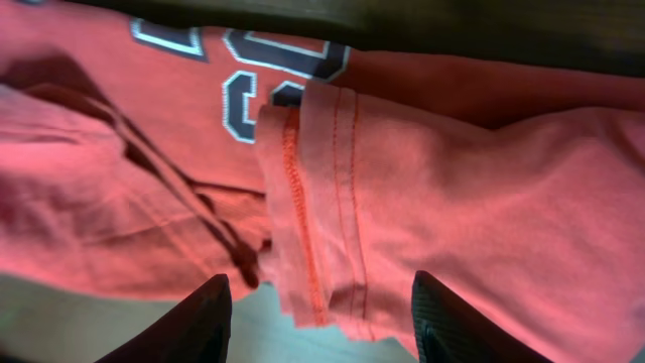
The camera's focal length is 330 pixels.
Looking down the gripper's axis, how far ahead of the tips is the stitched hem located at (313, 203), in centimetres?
In the pointing direction, the distance still to close between the jaws and the stitched hem located at (313, 203) is 3.7 cm.
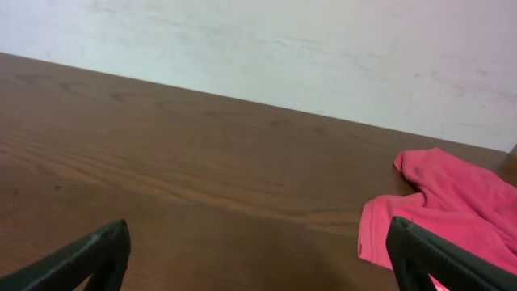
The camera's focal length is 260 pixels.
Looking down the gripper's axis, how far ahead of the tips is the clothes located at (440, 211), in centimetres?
In the pointing direction, the distance still to close between the jaws and the clothes located at (440, 211) is 21.2 cm.
